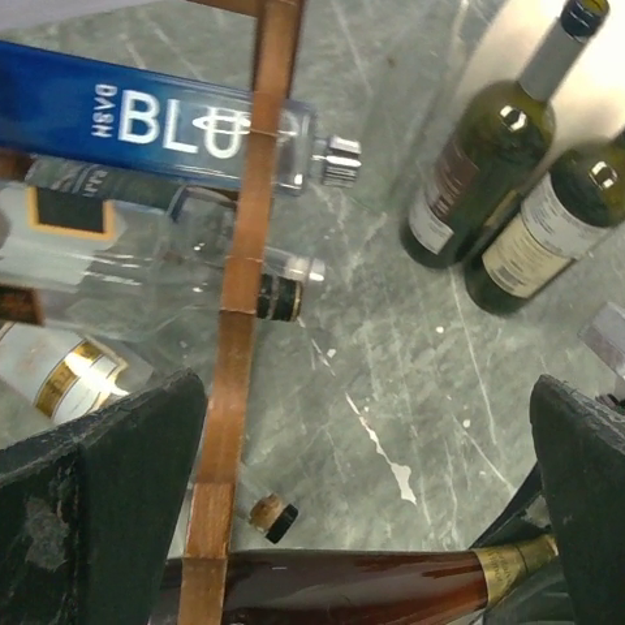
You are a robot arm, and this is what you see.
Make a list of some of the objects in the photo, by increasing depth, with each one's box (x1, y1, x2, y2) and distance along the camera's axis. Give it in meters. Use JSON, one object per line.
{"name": "brown glass bottle", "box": [151, 535, 556, 625], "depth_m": 0.270}
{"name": "dark green wine bottle", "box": [401, 0, 609, 268], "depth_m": 0.411}

